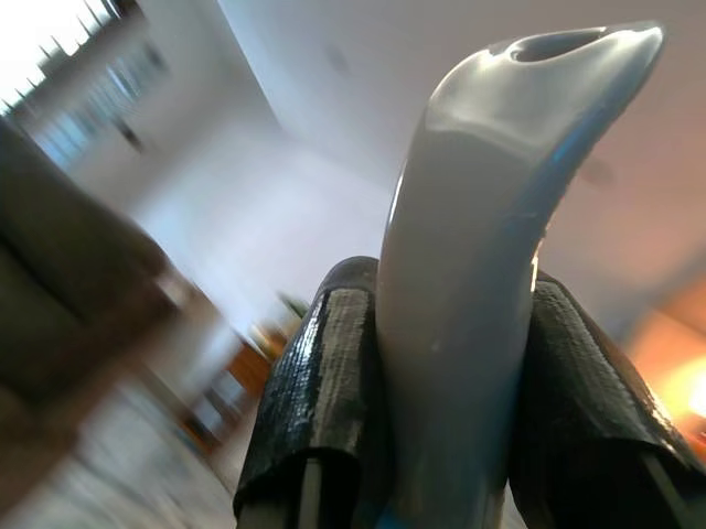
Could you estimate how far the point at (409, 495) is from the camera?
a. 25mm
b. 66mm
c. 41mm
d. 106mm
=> b
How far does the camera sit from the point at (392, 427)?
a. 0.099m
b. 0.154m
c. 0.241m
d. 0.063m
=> d
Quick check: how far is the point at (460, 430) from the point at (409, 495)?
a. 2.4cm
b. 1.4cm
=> b
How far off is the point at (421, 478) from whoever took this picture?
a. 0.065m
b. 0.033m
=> a
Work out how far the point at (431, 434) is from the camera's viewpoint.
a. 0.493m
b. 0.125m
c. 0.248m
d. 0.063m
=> d
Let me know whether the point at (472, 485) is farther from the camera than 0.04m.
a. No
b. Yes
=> b
